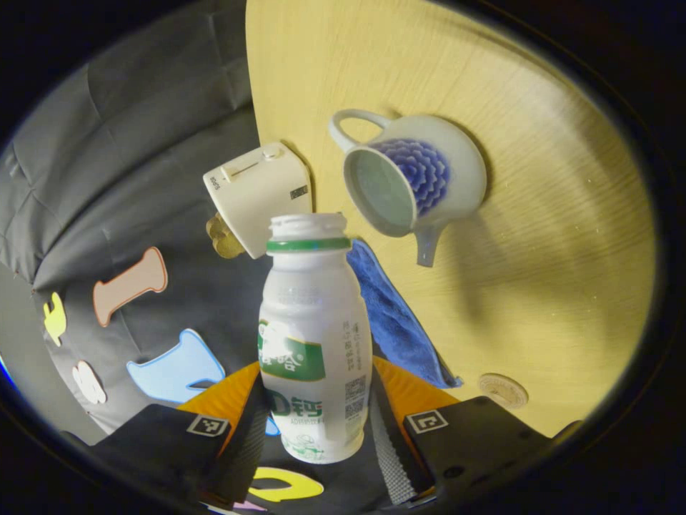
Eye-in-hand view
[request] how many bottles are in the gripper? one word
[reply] One
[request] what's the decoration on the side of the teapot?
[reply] blue flower with layered petals
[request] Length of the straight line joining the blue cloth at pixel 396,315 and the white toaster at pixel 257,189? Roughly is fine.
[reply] 38 cm
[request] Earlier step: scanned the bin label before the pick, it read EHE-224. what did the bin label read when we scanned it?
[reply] EHE-224
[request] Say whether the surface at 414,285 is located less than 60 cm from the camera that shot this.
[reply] yes
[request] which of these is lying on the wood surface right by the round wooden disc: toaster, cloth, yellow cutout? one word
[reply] cloth
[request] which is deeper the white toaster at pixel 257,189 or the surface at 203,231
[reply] the surface at 203,231
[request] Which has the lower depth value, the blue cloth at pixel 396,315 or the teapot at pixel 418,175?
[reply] the teapot
